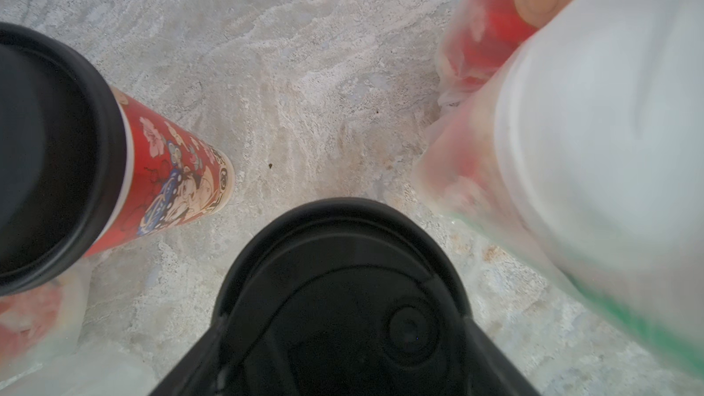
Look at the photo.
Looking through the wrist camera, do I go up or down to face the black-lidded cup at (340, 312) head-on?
Up
